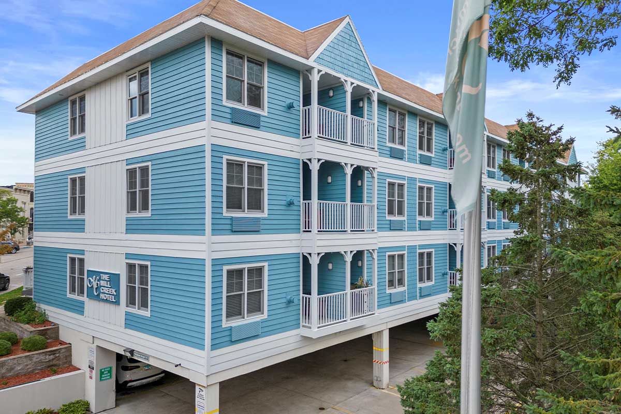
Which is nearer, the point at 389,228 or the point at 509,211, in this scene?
the point at 509,211

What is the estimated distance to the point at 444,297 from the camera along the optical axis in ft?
70.6

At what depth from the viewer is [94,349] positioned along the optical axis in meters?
15.2

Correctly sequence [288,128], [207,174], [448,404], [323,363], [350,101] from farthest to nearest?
[323,363] → [350,101] → [288,128] → [207,174] → [448,404]

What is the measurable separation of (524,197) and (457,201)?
575cm

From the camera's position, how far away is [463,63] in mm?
4887

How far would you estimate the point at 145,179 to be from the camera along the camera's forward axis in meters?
13.7

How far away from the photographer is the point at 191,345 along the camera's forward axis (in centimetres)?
1181

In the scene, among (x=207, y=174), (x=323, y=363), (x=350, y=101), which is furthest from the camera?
(x=323, y=363)

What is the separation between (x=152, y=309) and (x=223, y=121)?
19.4 ft

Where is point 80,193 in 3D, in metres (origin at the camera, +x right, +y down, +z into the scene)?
(-8.55, -0.51, 16.50)

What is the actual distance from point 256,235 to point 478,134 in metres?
8.92

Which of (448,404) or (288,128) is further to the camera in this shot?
(288,128)

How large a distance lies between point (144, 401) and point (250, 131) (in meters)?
10.2

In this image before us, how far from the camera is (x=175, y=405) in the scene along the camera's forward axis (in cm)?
1501

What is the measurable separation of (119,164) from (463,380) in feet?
42.7

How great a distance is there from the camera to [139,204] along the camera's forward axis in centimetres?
1383

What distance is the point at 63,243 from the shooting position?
17234 millimetres

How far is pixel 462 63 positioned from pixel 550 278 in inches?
267

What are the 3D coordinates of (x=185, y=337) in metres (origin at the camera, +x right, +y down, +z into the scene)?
(-3.39, 3.54, 12.01)

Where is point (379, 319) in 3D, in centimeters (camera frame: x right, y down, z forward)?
(262, 427, 1689)

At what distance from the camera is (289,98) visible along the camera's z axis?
14.1 meters
